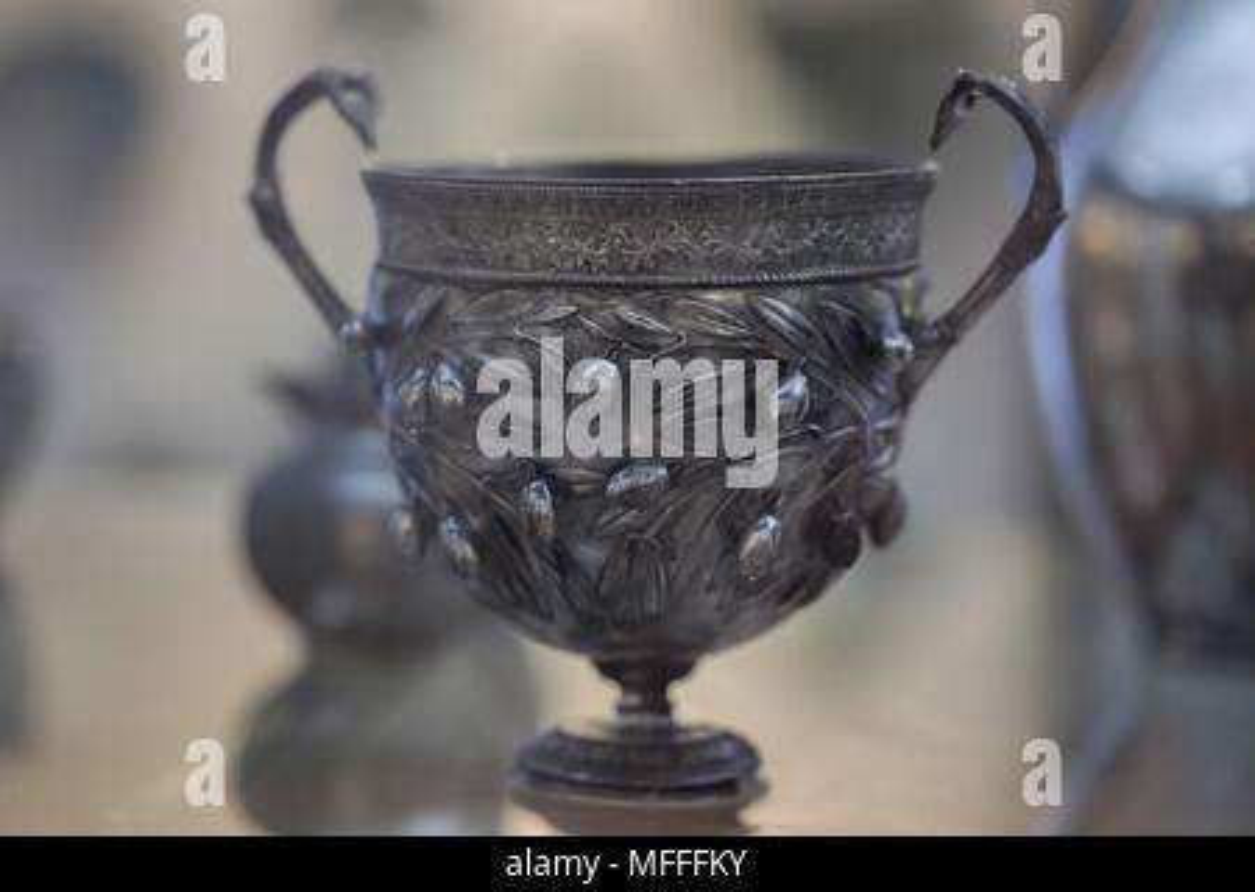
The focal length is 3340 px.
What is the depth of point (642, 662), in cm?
66.8
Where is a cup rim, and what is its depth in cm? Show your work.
Position in the image: (659, 171)
Endpoints: (363, 171), (932, 171)
Size in the image = 932 - 363 = 569 px
True size ≈ 11.7 cm
Depth = focal length * true size / size in the image = 3340 * 11.7 / 569 = 68.7 cm
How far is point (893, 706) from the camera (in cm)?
76.5
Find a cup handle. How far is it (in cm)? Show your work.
Position in the image: (1016, 238)
Endpoints: (913, 397), (1019, 93)
Size in the image = sqrt((1019 - 913)^2 + (397 - 93)^2) = 322 px
True size ≈ 6.2 cm
Depth = focal length * true size / size in the image = 3340 * 6.2 / 322 = 64.3 cm
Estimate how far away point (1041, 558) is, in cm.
91.2
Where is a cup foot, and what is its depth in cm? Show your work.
Position in the image: (640, 765)
Endpoints: (517, 762), (757, 765)
Size in the image = sqrt((757 - 517)^2 + (765 - 762)^2) = 240 px
True size ≈ 4.9 cm
Depth = focal length * true size / size in the image = 3340 * 4.9 / 240 = 68.2 cm
